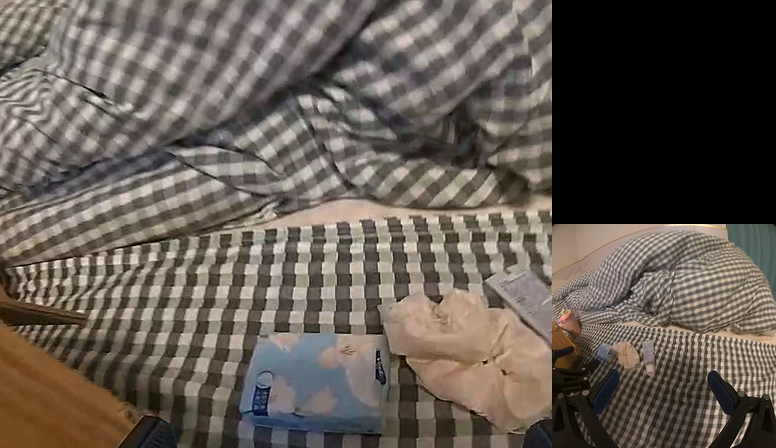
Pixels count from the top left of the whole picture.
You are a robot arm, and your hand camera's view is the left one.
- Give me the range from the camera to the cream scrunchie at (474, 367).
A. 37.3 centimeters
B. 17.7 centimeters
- B
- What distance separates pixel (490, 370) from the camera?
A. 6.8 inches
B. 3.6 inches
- A
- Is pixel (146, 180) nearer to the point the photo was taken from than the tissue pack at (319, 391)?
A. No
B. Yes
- A
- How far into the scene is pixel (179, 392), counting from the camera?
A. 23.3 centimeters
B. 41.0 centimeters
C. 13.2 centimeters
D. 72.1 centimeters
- A
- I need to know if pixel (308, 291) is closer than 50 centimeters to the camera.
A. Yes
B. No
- A
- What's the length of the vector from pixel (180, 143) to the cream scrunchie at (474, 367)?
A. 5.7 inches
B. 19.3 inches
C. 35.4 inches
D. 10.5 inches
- D
